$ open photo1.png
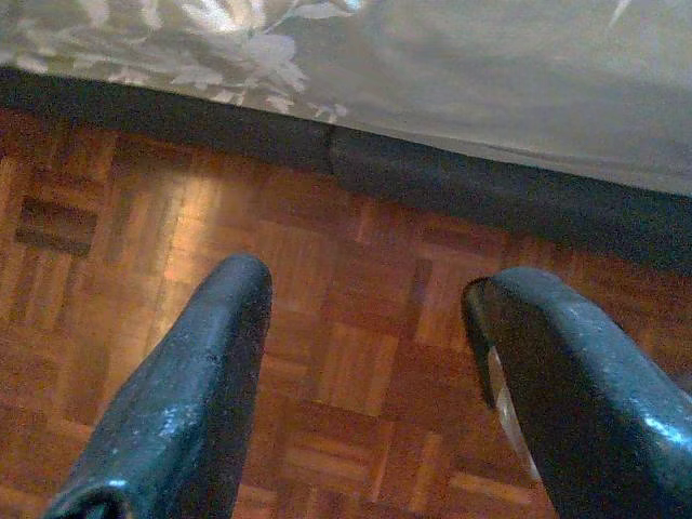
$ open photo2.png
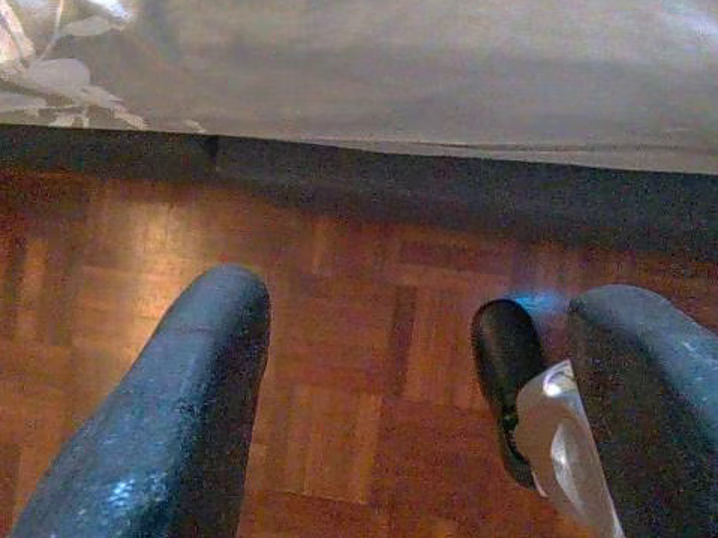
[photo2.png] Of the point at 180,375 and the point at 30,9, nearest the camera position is the point at 180,375.
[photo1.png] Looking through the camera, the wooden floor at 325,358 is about 68 centimetres away.
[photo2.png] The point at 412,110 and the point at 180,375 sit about 28 centimetres from each other.
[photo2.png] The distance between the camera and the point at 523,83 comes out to 29 centimetres.
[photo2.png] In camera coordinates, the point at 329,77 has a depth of 31 centimetres.
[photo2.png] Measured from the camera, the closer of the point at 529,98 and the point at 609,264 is the point at 529,98.
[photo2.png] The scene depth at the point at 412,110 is 33 centimetres.
